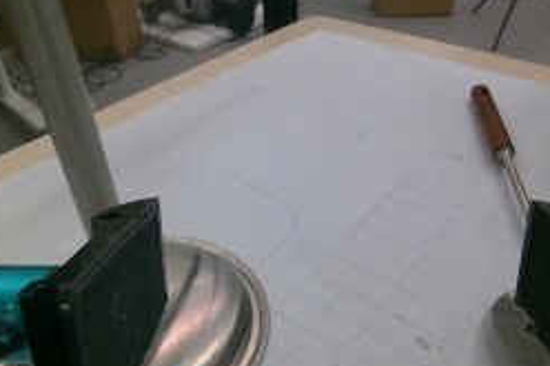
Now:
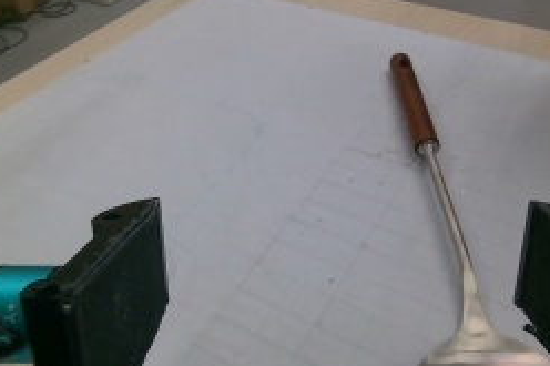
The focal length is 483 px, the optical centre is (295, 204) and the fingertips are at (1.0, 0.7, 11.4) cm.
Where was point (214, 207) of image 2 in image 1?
[325, 184]
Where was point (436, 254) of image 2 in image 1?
[510, 230]
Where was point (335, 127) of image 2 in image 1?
[425, 136]
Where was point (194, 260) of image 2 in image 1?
[312, 217]
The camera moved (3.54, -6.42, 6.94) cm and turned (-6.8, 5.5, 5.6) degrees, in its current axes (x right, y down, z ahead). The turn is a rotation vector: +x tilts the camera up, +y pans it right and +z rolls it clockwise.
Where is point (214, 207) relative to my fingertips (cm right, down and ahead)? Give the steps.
Same point in image 1: (325, 184)
Lens distortion: small
Without the rotation = (325, 184) rotated by (6.8, -5.5, -5.6) degrees = (274, 126)
Parallax in y = 126 - 207 = -81 px
Pixels from centre = 126 - 204 = -78 px
Depth = (focal length * move down - pixels from centre * move ahead) / parallax = (483 * (-6.42) - (-78) * 6.94) / (-81) = (-3100.86 - (-541.32)) / (-81) = -2559.54 / (-81) = 31.6 cm
Right of the camera = (x - centre x) * depth / focal length = (214 - 295) * 31.6 / 483 = -5.3 cm
Down from the camera = (y - centre y) * depth / focal length = (207 - 204) * 31.6 / 483 = 0.2 cm
Offset = (right, down, depth) - fingertips = (-5.3, 0.2, 31.6) - (1.0, 0.7, 11.4) = (-6.3, -0.5, 20.2) cm
Would closing now pinch that exact spot? no
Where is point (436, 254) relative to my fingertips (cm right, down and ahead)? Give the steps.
Same point in image 1: (510, 230)
Lens distortion: small
Without the rotation = (510, 230) rotated by (6.8, -5.5, -5.6) degrees = (456, 155)
Parallax in y = 155 - 254 = -99 px
Pixels from centre = 155 - 204 = -49 px
Depth = (focal length * move down - pixels from centre * move ahead) / parallax = (483 * (-6.42) - (-49) * 6.94) / (-99) = (-3100.86 - (-340.06)) / (-99) = -2760.8 / (-99) = 27.9 cm
Right of the camera = (x - centre x) * depth / focal length = (436 - 295) * 27.9 / 483 = 8.1 cm
Down from the camera = (y - centre y) * depth / focal length = (254 - 204) * 27.9 / 483 = 2.9 cm
Offset = (right, down, depth) - fingertips = (8.1, 2.9, 27.9) - (1.0, 0.7, 11.4) = (7.1, 2.2, 16.5) cm
Would closing now pinch that exact spot? no
